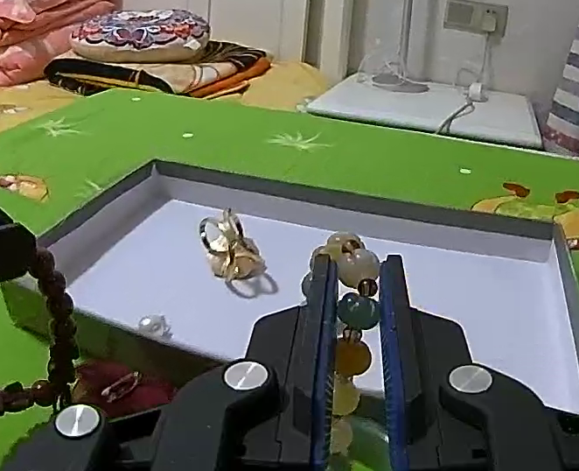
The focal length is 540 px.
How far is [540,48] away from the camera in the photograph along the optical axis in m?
1.29

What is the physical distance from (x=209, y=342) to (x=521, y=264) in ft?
0.66

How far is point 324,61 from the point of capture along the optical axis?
1495 millimetres

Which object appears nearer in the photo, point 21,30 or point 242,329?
point 242,329

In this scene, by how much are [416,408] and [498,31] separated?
147.4 centimetres

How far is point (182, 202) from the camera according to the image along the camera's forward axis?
0.40 metres

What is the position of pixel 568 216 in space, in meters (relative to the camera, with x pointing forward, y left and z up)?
(0.399, -0.226, 0.009)

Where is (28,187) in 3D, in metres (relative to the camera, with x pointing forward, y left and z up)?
(0.406, 0.215, 0.031)

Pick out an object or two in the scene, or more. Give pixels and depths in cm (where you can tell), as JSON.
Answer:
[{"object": "pale multicolour bead bracelet", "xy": [352, 351]}, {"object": "dark red pouch", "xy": [118, 386], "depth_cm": 22.9}]

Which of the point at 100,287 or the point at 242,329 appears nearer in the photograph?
the point at 242,329

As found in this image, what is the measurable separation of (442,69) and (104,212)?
1289 mm

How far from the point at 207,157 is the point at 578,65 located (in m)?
0.94

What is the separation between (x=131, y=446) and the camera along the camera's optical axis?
0.236 feet

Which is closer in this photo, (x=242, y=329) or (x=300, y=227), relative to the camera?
(x=242, y=329)

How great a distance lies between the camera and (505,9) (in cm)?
128.0

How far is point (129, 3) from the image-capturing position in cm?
162.4

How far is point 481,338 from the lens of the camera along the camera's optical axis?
0.27m

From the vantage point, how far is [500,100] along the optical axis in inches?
51.33
